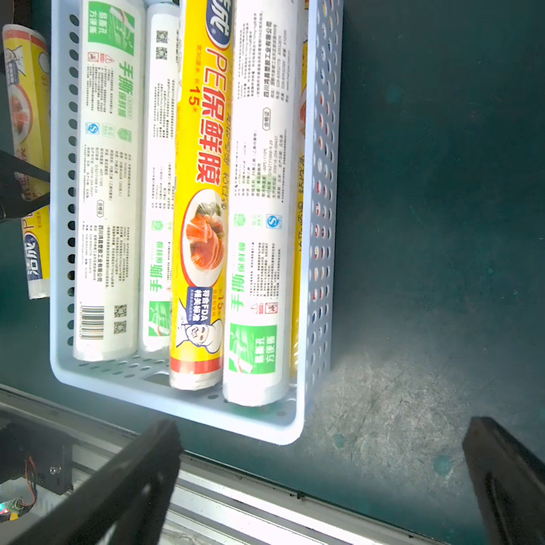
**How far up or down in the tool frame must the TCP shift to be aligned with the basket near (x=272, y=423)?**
Down by 3.5in

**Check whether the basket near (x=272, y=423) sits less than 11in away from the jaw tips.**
Yes

